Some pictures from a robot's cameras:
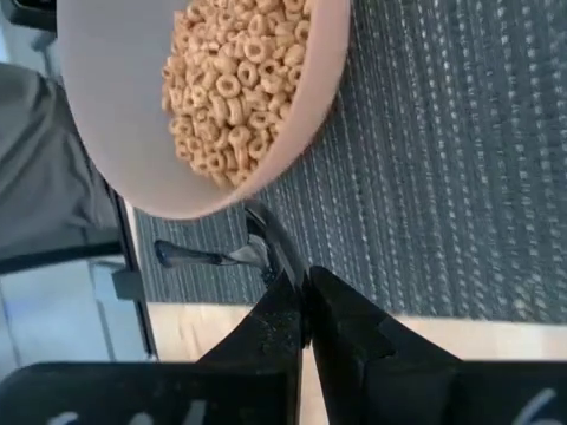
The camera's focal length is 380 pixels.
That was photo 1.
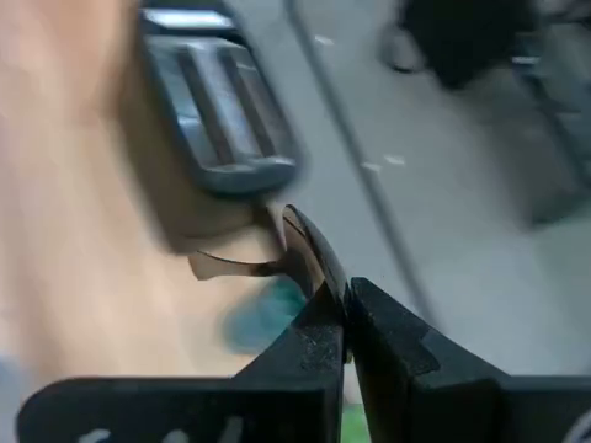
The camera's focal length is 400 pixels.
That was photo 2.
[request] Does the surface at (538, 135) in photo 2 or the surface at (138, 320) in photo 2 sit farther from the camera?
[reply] surface at (538, 135) in photo 2
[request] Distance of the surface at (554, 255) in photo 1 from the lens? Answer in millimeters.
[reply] 158
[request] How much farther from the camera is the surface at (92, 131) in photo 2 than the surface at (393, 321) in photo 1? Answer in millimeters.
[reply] 410
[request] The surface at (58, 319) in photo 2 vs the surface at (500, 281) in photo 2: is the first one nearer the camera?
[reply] yep
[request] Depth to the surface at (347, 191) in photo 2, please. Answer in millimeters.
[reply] 1736
